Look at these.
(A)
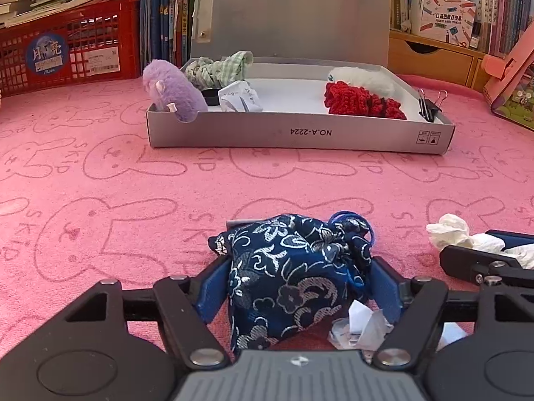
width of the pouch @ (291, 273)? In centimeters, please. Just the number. 6.4
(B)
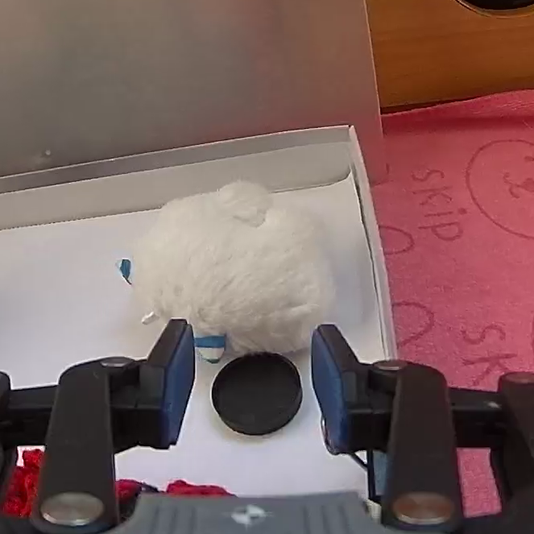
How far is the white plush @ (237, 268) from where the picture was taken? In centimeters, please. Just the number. 22.3
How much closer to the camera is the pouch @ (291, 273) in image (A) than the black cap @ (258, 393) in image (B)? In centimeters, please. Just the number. 8.6
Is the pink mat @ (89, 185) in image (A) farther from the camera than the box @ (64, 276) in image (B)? No.
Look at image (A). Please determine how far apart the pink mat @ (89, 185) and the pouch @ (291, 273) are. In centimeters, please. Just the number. 19.4
